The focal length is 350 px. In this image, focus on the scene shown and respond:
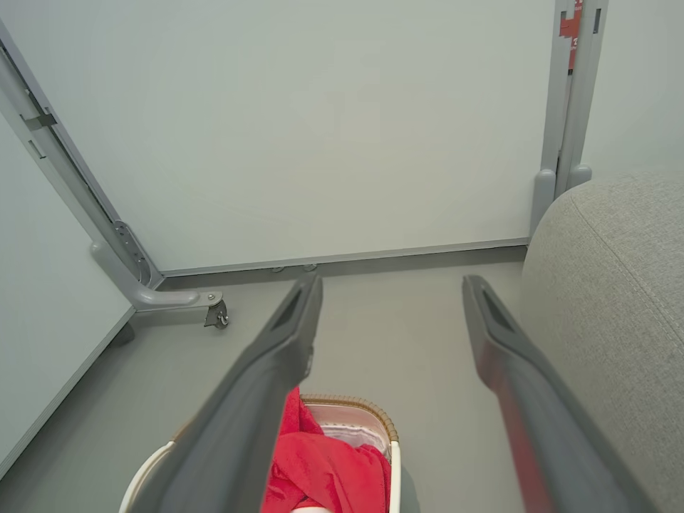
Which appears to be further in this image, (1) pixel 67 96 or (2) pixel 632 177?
(1) pixel 67 96

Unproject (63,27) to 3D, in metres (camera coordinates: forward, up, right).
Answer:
(0.630, 0.400, -0.485)

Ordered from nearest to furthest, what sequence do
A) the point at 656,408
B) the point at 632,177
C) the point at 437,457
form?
the point at 656,408, the point at 632,177, the point at 437,457

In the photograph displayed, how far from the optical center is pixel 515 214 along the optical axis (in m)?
0.707

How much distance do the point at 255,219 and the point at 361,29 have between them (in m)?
0.444

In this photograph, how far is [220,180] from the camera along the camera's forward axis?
0.773 m

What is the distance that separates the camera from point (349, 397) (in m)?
0.441

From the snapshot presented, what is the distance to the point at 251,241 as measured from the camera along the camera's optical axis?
859 millimetres

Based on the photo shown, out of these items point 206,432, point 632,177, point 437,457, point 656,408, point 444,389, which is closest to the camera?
point 206,432

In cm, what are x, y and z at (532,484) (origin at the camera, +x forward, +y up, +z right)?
(5.8, -4.1, 3.4)

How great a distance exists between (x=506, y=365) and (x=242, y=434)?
55 mm

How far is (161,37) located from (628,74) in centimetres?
79.9

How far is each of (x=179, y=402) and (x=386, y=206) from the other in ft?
1.856

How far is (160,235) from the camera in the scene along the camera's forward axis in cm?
88.7

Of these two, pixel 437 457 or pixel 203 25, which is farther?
pixel 203 25

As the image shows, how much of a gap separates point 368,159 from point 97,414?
2.424 ft

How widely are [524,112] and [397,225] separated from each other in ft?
1.087

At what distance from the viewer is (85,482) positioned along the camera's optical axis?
61.2 cm

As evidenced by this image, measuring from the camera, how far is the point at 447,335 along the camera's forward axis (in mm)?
667

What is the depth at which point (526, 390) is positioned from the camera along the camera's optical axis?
0.067m

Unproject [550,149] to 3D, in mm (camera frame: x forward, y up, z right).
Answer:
(622, 203, 396)

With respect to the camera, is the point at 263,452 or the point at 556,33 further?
the point at 556,33

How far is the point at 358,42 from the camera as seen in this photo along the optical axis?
0.577 meters
